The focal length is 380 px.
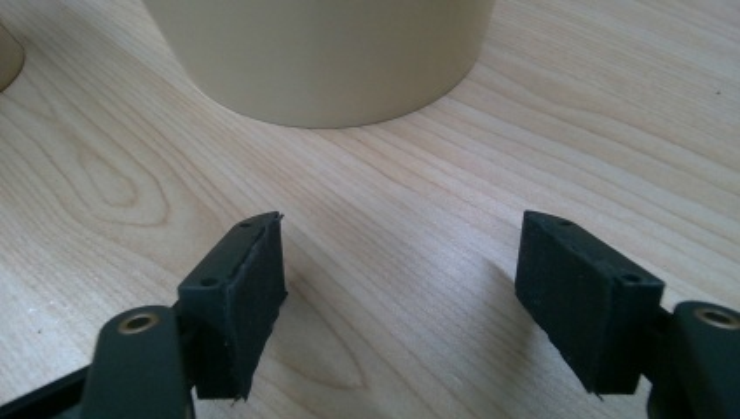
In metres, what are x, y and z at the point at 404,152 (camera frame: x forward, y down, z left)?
(0.130, -0.019, -0.012)

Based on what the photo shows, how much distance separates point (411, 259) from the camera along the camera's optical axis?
0.110 metres

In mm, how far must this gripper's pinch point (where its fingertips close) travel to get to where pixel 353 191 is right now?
21

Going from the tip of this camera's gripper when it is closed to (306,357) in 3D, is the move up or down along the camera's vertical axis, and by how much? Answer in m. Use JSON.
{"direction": "down", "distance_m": 0.031}

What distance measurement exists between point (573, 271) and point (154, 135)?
0.443 ft

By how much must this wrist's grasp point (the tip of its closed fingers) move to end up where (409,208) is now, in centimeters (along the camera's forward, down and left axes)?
(0.7, -0.7, -0.4)

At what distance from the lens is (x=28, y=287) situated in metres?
0.104

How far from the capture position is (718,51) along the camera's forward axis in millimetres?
161

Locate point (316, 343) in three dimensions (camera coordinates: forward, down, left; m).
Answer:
(0.098, 0.035, 0.014)

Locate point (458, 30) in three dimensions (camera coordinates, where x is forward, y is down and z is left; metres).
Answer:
(0.123, -0.058, -0.029)

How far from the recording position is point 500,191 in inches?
4.84

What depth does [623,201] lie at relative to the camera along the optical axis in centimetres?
12.1

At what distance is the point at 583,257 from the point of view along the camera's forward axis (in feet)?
0.230

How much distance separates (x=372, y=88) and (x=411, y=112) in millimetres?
23

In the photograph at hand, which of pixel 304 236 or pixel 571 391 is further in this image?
pixel 304 236

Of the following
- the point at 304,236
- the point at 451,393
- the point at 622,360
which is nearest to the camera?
the point at 622,360

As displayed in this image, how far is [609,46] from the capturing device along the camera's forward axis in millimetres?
162

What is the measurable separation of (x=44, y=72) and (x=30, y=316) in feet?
0.338

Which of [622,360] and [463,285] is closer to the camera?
[622,360]

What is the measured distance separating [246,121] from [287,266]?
59 mm

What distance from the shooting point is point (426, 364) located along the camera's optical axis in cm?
9.6

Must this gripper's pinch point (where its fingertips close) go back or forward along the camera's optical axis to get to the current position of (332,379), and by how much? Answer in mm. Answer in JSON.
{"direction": "back", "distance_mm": 19}

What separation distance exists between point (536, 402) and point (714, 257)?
73mm

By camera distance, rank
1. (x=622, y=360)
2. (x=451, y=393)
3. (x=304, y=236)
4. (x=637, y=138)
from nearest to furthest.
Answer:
(x=622, y=360)
(x=451, y=393)
(x=304, y=236)
(x=637, y=138)

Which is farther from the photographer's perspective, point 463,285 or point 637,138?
point 637,138

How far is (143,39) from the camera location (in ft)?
0.525

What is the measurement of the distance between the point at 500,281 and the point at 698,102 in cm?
11.6
